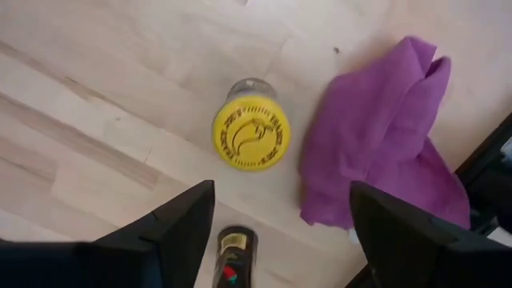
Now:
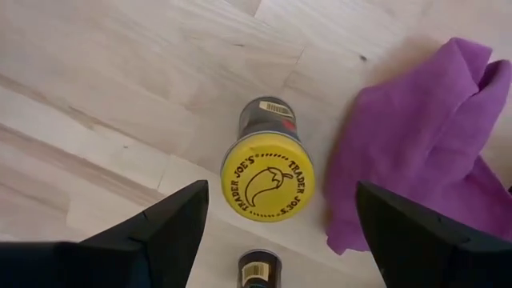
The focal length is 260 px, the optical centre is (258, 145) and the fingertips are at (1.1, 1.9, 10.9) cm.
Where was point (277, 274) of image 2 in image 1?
[253, 246]
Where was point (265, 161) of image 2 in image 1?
[250, 114]
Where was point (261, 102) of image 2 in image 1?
[247, 81]
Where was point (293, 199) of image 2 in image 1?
[272, 150]
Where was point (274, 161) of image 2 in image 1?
[258, 114]
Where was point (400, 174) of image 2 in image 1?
[364, 149]
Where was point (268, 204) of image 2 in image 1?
[251, 153]
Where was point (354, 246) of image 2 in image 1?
[324, 217]
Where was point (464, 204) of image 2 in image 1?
[416, 181]
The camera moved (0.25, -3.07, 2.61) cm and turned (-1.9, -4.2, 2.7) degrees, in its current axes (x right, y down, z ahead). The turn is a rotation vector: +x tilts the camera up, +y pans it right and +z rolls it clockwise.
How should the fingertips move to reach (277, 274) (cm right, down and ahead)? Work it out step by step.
In image 1: (253, 246)
Lens distortion: small
Corrected for the turn = (253, 246) rotated by (1.9, 4.2, -2.7) degrees = (277, 236)
Shift in y = 236 - 274 = -38 px
Pixels from centre = 236 - 145 = 91 px
Depth = (focal length · move down - pixels from centre · move ahead) / shift = (260 · (-3.07) - 91 · 2.61) / (-38) = (-798.2 - 237.51) / (-38) = -1035.71 / (-38) = 27.3 cm
Right of the camera = (x - centre x) · depth / focal length = (277 - 258) · 27.3 / 260 = 2.0 cm
Down from the camera = (y - centre y) · depth / focal length = (274 - 145) · 27.3 / 260 = 13.5 cm
Offset = (right, down, depth) - fingertips = (2.0, 13.5, 27.3) - (1.1, 1.9, 10.9) = (0.9, 11.6, 16.4) cm
Would closing now pinch that exact spot? no
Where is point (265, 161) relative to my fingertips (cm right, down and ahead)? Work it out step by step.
In image 1: (250, 114)
Lens distortion: small
Corrected for the turn = (250, 114) rotated by (1.9, 4.2, -2.7) degrees = (267, 105)
Shift in y = 105 - 161 = -56 px
Pixels from centre = 105 - 145 = -40 px
Depth = (focal length · move down - pixels from centre · move ahead) / shift = (260 · (-3.07) - (-40) · 2.61) / (-56) = (-798.2 - (-104.4)) / (-56) = -693.8 / (-56) = 12.4 cm
Right of the camera = (x - centre x) · depth / focal length = (265 - 258) · 12.4 / 260 = 0.3 cm
Down from the camera = (y - centre y) · depth / focal length = (161 - 145) · 12.4 / 260 = 0.8 cm
Offset = (right, down, depth) - fingertips = (0.3, 0.8, 12.4) - (1.1, 1.9, 10.9) = (-0.8, -1.1, 1.5) cm
Would closing now pinch that exact spot? no
